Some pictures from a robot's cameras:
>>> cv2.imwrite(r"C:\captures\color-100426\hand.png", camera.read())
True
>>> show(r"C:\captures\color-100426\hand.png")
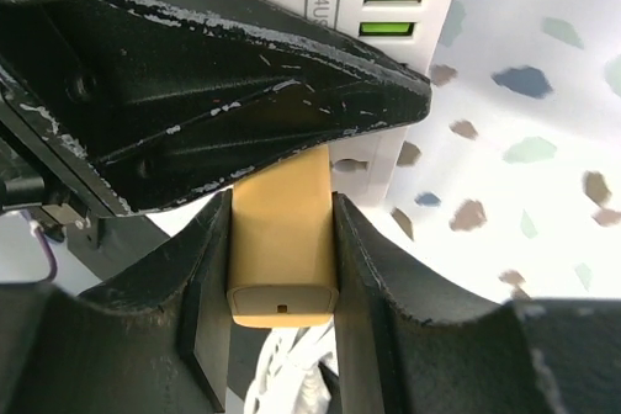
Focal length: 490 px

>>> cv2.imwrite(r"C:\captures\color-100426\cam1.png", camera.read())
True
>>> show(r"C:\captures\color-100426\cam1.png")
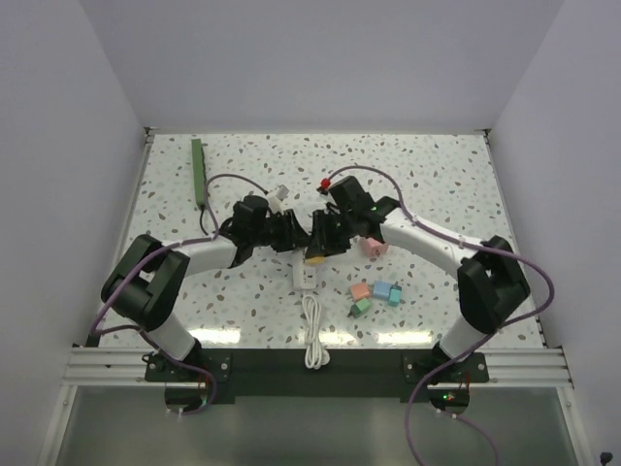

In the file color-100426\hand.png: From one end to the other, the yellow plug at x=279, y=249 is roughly 4 cm.
